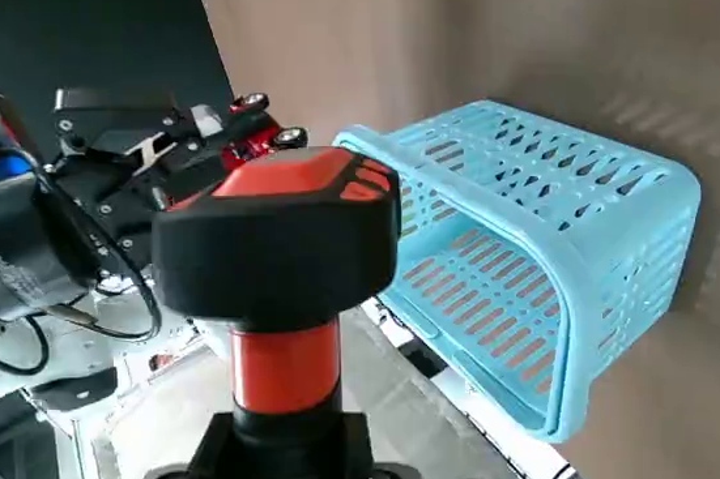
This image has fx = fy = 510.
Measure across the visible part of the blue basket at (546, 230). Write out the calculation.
True size ≈ 30.8 cm
Edges: (378, 133), (646, 328)
Size in the image = √((646 - 378)² + (328 - 133)²) = 331 px
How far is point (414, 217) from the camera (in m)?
0.648
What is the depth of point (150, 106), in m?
0.238
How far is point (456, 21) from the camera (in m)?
0.554
